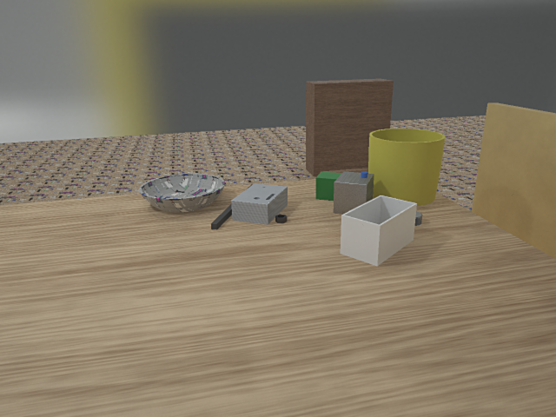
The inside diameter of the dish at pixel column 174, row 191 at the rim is 5.3 inches.
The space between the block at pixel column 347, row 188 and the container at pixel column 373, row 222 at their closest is 2.0 inches.
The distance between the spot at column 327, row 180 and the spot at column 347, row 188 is 2.9 inches.
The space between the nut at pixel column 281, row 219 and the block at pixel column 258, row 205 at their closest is 0.2 inches.
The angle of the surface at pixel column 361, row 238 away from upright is 0 degrees.
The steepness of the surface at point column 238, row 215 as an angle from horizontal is 90 degrees.
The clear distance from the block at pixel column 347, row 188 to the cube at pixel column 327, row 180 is 0.3 inches.
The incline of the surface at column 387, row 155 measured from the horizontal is 89 degrees.
